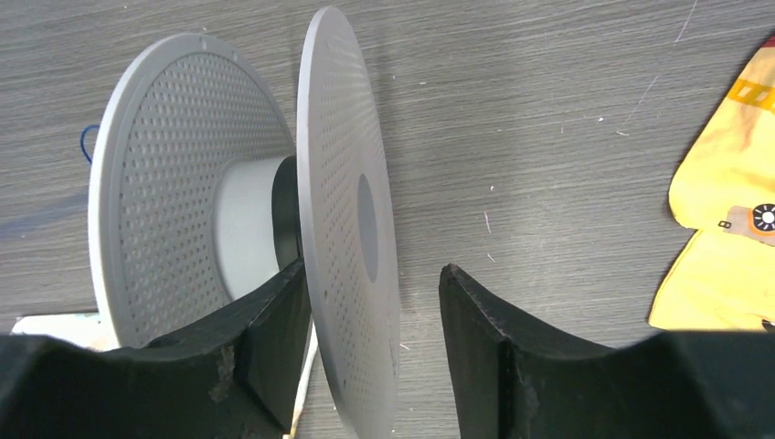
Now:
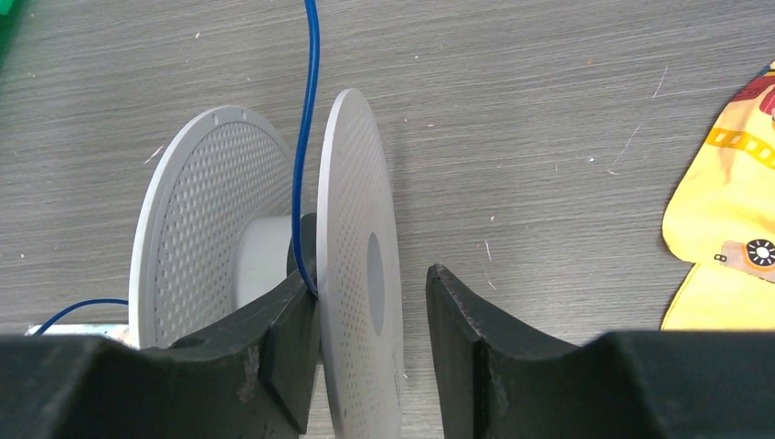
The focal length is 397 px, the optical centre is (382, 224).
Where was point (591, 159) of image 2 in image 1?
[600, 119]
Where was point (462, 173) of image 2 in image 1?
[459, 138]
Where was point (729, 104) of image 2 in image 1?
[760, 50]
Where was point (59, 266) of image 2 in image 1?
[33, 255]
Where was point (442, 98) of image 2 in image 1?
[435, 48]
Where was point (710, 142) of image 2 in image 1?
[732, 96]
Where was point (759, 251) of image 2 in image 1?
[765, 216]
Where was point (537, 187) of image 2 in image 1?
[541, 152]
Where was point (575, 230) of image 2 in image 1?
[578, 198]
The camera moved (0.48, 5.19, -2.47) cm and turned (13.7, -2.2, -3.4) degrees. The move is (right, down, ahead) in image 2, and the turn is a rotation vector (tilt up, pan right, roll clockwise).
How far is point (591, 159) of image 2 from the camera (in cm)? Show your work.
Match in image 1: (600, 119)
Lens distortion: small
Without the rotation = (600, 119) rotated by (-13.7, 2.2, 3.4) degrees = (616, 228)
Parallax in y = 228 − 159 = 69 px
Pixels from centre = 228 − 224 = 4 px
Depth = (focal length × move down − pixels from centre × move ahead) ÷ parallax = (397 × 5.19 − 4 × (-2.47)) ÷ 69 = (2060.43 − (-9.88)) ÷ 69 = 2070.31 ÷ 69 = 30.0 cm
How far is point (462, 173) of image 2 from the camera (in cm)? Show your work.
Match in image 1: (459, 138)
Lens distortion: small
Without the rotation = (459, 138) rotated by (-13.7, 2.2, 3.4) degrees = (475, 239)
Parallax in y = 239 − 173 = 66 px
Pixels from centre = 239 − 224 = 15 px
Depth = (focal length × move down − pixels from centre × move ahead) ÷ parallax = (397 × 5.19 − 15 × (-2.47)) ÷ 66 = (2060.43 − (-37.05)) ÷ 66 = 2097.48 ÷ 66 = 31.8 cm
